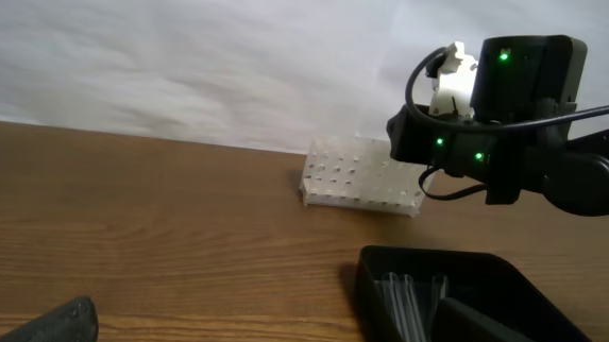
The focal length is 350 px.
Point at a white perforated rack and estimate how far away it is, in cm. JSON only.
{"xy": [355, 178], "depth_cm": 49.3}
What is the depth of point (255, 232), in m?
0.431
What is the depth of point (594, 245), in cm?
54.8
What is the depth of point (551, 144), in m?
0.269
